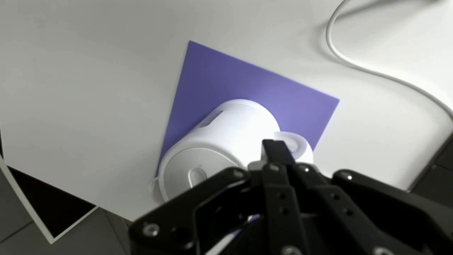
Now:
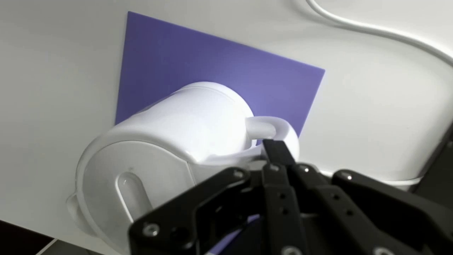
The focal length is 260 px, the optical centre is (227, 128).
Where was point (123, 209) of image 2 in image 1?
hidden
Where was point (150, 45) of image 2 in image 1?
[203, 67]
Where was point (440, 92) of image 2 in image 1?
[430, 125]
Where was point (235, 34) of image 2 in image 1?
[270, 66]
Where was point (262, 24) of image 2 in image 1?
[292, 60]
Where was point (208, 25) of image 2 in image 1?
[250, 57]
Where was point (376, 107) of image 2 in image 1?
[377, 131]
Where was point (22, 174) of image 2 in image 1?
[87, 157]
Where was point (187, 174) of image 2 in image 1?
hidden
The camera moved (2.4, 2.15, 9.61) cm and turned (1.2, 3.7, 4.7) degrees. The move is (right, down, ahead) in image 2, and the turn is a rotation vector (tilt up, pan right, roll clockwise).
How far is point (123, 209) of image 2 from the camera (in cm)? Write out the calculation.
Match in image 1: hidden, so can't triangulate
Depth by eye ≈ 19.9 cm
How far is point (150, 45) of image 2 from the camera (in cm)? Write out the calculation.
Match in image 1: (203, 67)
Lens distortion: small
Corrected for the turn = (203, 67) rotated by (-1.2, -3.7, -4.7) degrees = (181, 75)
Parallax in x = 181 − 150 = 31 px
Pixels from centre = 181 − 227 = -46 px
Depth = (focal length × move right − pixels from centre × move ahead) / parallax = (260 × 2.4 − (-46) × 9.61) / 31 = (624 − (-442.06)) / 31 = 1066.06 / 31 = 34.4 cm
